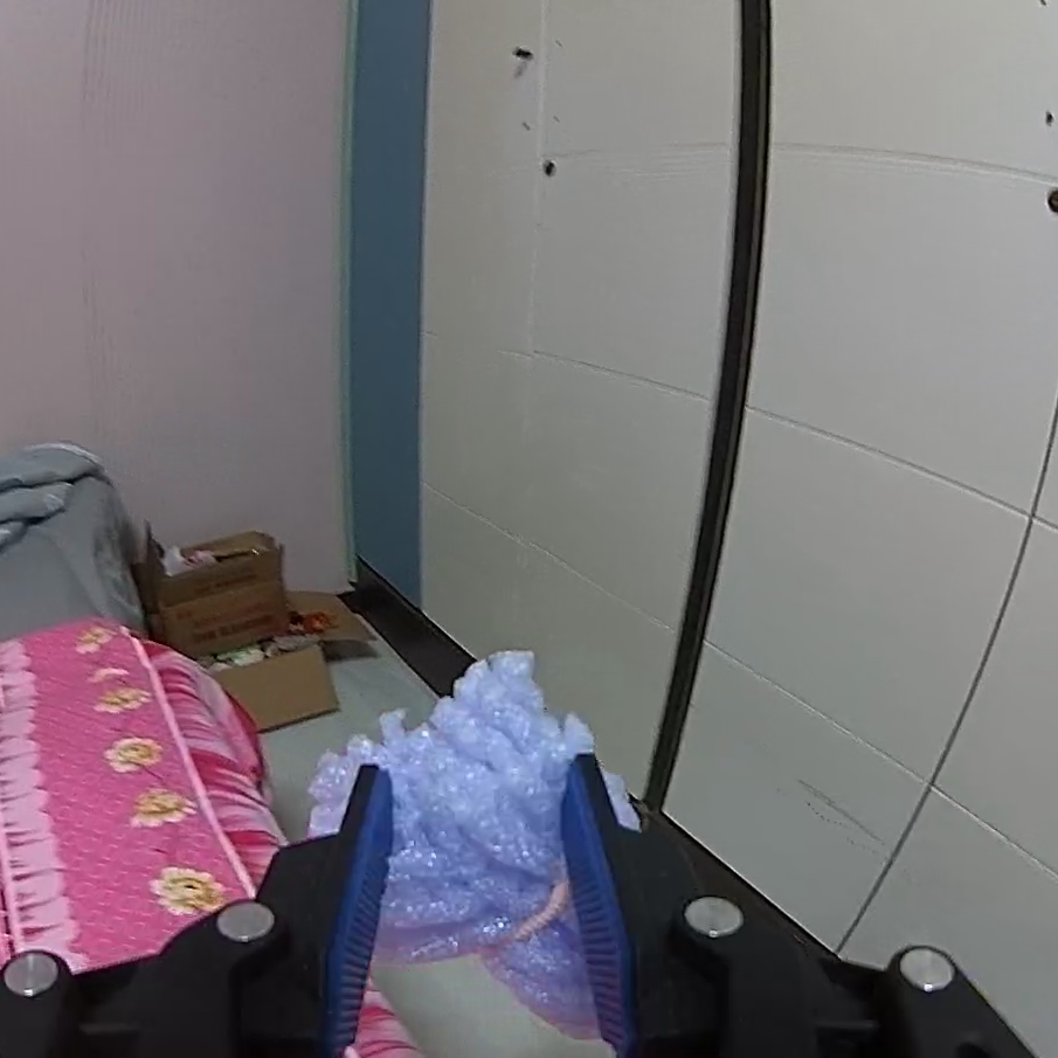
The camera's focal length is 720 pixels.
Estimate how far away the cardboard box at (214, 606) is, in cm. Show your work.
Real span ≈ 24.3 cm
Opposite edges: (211, 542), (217, 653)
Span in pixels = √((217 - 211)² + (653 - 542)²) = 111 px
Depth = focal length × real span / span in pixels = 720 × 24.3 / 111 = 157.6 cm
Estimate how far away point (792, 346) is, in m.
0.696
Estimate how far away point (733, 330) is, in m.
0.753
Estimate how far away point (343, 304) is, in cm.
162.3
